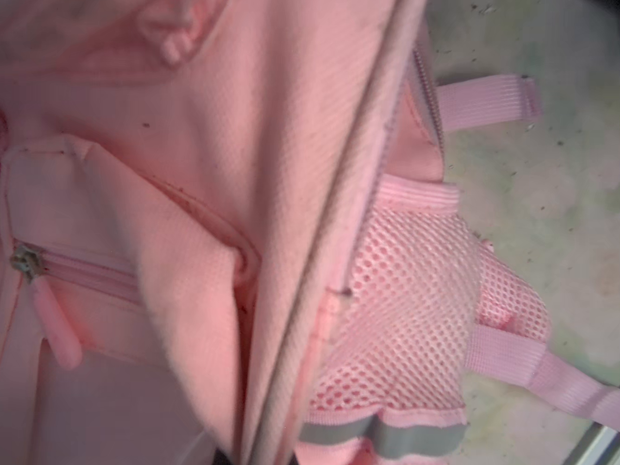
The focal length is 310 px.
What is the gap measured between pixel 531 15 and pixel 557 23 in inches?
0.73

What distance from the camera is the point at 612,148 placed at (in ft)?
0.843

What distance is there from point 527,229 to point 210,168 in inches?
9.47

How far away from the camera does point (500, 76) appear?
0.238 metres

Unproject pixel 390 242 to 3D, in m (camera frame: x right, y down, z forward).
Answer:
(0.021, 0.003, 0.092)

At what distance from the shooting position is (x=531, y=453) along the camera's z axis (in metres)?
0.233

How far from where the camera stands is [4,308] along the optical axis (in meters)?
0.091

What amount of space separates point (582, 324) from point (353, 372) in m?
0.228

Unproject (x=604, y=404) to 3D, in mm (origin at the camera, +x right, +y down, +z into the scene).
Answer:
(182, 102, 235)

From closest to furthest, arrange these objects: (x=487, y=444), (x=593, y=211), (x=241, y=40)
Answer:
1. (x=241, y=40)
2. (x=487, y=444)
3. (x=593, y=211)

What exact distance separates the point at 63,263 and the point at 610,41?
35.3 centimetres

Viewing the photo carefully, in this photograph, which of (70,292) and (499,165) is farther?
(499,165)

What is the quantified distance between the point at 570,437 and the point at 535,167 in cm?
16.9

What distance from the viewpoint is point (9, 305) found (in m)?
0.092

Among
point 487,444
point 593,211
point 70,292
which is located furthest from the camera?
point 593,211

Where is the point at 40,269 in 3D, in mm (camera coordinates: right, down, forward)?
(-89, 11, 88)

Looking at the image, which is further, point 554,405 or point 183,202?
point 554,405

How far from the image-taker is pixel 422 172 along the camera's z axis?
10.4cm

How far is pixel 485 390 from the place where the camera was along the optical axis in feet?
0.746

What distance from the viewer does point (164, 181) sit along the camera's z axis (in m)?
0.067

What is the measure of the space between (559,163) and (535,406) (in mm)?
152

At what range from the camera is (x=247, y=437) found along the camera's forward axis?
0.201ft

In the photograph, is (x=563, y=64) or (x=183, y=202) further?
(x=563, y=64)
